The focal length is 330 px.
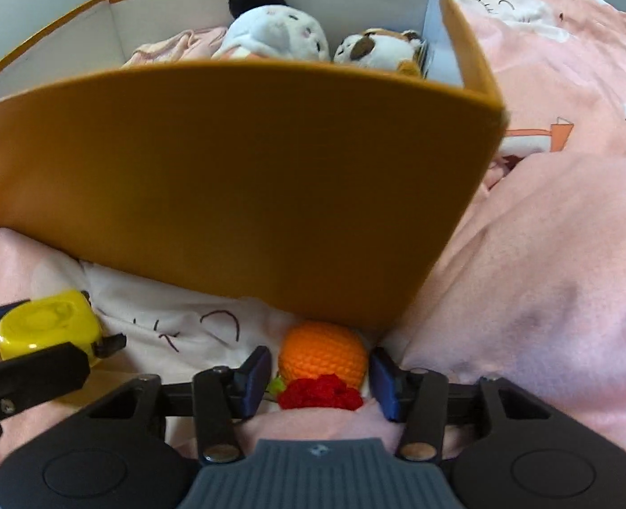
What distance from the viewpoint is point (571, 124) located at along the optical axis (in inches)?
7.15

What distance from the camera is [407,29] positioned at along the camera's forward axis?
206mm

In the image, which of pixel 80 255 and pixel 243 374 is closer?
pixel 243 374

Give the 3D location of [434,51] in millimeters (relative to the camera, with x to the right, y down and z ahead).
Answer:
(63, -109, 146)

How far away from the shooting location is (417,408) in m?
0.070

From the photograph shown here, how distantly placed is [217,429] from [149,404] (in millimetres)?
20

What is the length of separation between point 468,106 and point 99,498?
9.4 cm

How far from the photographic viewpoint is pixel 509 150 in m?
0.174

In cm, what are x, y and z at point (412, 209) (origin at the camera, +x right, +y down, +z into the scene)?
(2.4, -1.1, 7.9)

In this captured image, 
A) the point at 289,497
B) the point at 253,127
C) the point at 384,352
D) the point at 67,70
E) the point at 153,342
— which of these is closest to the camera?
the point at 289,497

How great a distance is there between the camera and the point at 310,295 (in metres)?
0.131

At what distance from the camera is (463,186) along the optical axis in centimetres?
6.9

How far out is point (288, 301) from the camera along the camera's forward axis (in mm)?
142

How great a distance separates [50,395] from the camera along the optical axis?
0.078 metres

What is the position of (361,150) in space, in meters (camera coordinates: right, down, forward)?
(0.010, -0.022, 0.067)

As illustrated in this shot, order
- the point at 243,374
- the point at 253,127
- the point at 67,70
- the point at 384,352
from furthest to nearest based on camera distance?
the point at 67,70
the point at 384,352
the point at 243,374
the point at 253,127

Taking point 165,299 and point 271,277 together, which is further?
point 165,299

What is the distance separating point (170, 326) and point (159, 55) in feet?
0.660

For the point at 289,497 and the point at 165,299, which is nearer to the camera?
the point at 289,497

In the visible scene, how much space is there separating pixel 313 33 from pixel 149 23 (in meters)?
0.174

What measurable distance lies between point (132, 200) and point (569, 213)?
0.468ft

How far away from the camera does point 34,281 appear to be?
0.142 metres

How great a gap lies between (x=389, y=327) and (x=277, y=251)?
6.5 centimetres
